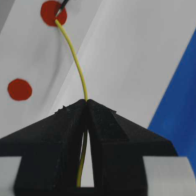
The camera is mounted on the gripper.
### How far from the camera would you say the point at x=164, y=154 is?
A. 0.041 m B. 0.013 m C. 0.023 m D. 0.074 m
D.

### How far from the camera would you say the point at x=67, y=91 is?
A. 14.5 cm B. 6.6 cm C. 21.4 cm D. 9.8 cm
C.

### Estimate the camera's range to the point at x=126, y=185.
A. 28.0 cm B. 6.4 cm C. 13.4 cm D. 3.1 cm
B.

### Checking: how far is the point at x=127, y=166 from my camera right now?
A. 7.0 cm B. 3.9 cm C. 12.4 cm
A.

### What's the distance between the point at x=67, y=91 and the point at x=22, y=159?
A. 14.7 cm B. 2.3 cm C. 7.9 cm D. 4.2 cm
A.

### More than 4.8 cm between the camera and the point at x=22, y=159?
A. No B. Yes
B.

